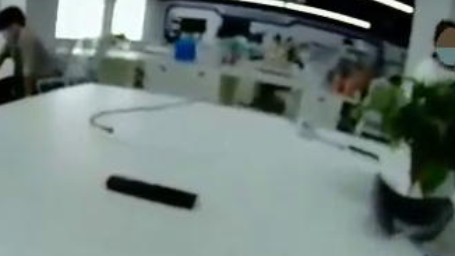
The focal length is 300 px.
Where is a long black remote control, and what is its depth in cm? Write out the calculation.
Position in the image: (122, 185)
Opposite edges: (106, 180), (196, 203)
Apparent size = sqrt((196 - 106)^2 + (203 - 180)^2) = 93 px
Actual size: about 15.1 cm
Distance = focal length * actual size / apparent size = 300 * 15.1 / 93 = 48.7 cm
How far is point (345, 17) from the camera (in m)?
4.347
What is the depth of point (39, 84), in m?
2.011
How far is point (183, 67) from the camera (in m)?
2.743
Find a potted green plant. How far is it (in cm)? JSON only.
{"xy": [454, 123], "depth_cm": 35.7}
